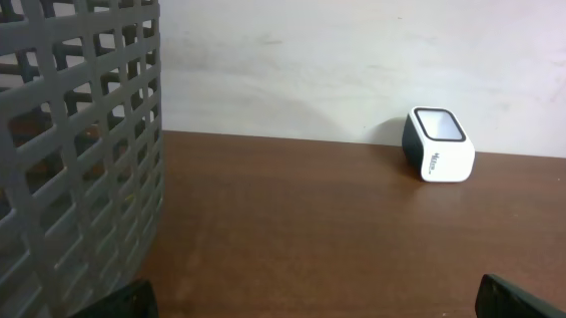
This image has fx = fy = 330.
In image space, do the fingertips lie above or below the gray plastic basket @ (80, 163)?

Below

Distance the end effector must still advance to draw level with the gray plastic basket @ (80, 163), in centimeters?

9.1 cm

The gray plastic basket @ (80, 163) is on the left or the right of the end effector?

Left

